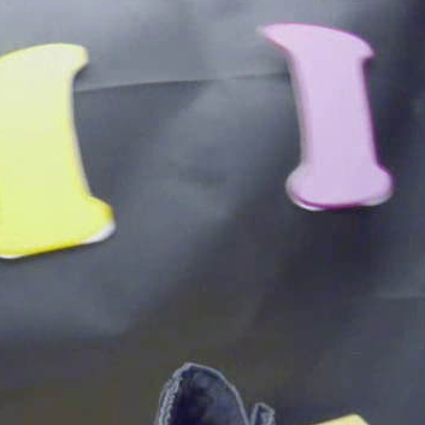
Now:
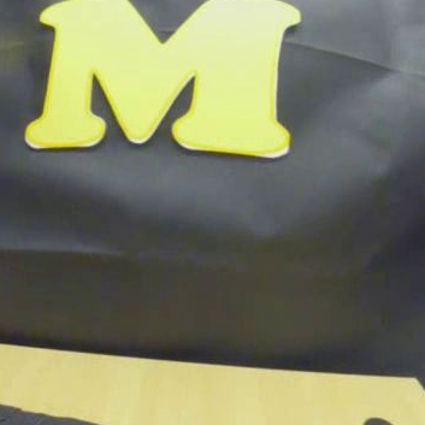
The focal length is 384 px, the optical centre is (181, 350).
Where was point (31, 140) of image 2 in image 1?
out of view
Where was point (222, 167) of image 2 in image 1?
[49, 268]
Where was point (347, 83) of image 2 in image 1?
[159, 117]
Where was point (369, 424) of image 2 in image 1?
out of view
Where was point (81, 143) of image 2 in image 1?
out of view
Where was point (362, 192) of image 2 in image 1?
[211, 244]
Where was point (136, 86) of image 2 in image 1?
out of view
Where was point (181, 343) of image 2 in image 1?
out of view
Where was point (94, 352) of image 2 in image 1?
out of view
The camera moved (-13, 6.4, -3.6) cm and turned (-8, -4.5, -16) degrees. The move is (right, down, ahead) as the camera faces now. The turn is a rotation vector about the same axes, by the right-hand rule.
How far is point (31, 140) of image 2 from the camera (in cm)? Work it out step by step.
In image 1: out of view, so can't triangulate
Estimated depth ≈ 40.6 cm
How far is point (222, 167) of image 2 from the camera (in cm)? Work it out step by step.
In image 1: (49, 268)
Lens distortion: too large to triangulate
Estimated depth ≈ 42.7 cm
